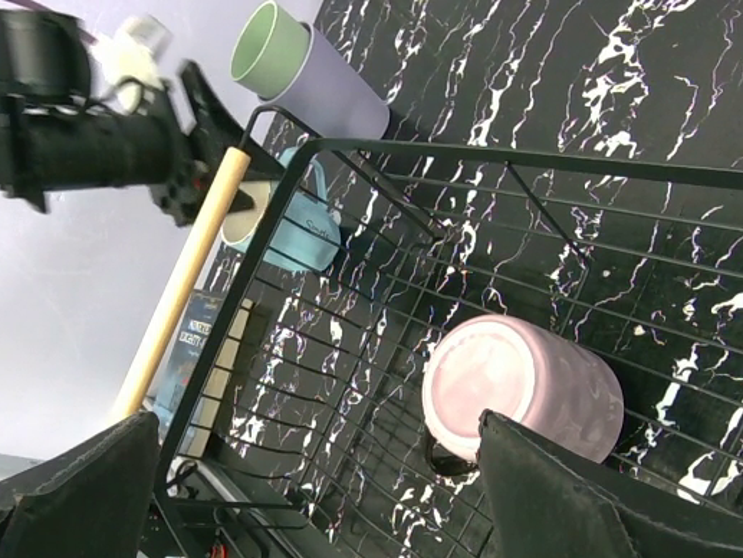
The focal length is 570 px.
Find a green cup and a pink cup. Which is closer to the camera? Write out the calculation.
Green cup: at (268, 58), depth ≈ 50.6 cm
Pink cup: at (505, 366), depth ≈ 29.9 cm
Compare the depths: 29.9 < 50.6
Answer: pink cup
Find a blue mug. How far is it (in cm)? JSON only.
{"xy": [306, 238], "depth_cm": 56.6}
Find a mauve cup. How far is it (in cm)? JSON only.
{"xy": [329, 97], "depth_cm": 54.8}
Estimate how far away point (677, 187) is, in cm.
36.4
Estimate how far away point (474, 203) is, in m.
0.488
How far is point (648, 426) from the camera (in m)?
0.338
